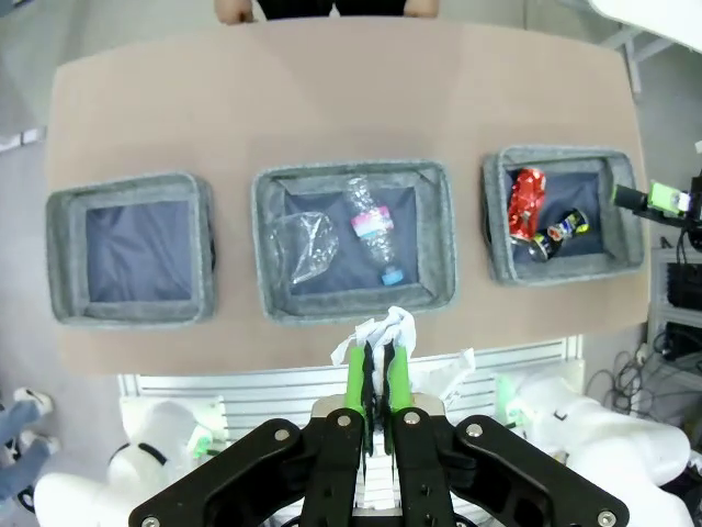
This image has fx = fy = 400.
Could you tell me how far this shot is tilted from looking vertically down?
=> 5°
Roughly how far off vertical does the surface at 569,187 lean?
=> 88°
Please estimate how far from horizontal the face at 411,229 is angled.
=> 4°
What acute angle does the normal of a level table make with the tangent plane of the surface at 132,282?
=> 90°
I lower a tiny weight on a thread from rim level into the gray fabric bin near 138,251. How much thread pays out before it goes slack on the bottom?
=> 7.9 centimetres
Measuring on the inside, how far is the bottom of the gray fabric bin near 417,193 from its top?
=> 7.5 centimetres
